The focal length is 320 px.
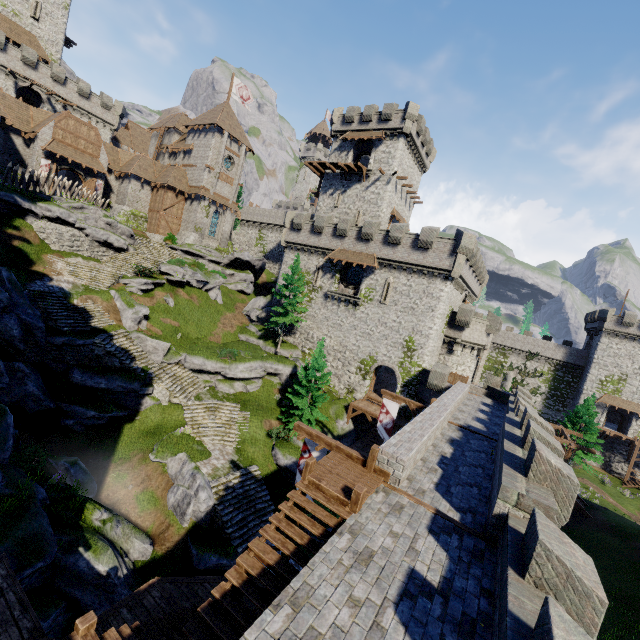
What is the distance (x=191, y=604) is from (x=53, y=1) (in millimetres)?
71598

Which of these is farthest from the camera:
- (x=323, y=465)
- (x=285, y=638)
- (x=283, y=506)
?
(x=323, y=465)

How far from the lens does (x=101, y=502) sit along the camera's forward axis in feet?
58.5

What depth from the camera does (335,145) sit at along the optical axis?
4244 centimetres

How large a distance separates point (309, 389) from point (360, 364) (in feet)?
28.3

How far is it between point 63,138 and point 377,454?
44.2 m

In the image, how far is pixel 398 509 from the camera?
31.2 ft

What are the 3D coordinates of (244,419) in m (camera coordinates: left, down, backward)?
(6.08, 8.01, -25.75)

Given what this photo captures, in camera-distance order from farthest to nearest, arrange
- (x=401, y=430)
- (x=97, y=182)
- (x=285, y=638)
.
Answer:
(x=97, y=182), (x=401, y=430), (x=285, y=638)

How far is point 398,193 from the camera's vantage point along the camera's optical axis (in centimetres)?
4078

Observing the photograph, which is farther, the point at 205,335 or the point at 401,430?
the point at 205,335

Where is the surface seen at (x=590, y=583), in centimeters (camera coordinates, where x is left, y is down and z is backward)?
(-505, 492, -597)

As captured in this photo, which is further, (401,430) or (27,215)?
(27,215)

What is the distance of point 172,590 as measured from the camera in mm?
11453

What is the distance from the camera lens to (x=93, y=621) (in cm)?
704

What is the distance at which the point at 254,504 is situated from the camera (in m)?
20.0

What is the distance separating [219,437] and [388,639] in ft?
66.4

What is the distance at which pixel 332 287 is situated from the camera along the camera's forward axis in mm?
35125

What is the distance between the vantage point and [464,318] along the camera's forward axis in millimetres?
31688

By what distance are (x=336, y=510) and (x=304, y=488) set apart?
1.12 metres

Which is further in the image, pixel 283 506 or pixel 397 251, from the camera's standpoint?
pixel 397 251

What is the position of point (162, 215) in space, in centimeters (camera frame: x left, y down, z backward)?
(2052, -1361, -4169)

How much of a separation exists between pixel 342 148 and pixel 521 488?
1682 inches
